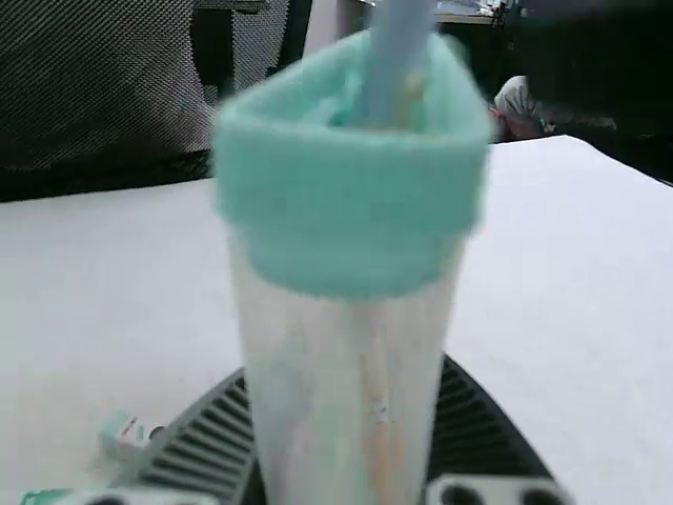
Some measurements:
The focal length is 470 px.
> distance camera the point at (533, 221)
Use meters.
It's 0.484 meters away.
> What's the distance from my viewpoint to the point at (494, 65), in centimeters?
Estimated at 229.3 centimeters.
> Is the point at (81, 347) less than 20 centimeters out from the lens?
no
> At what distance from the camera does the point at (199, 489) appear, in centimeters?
I'd estimate 11.8 centimeters.
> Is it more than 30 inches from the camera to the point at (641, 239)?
no
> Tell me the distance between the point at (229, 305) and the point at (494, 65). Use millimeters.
Just about 2317 millimeters.
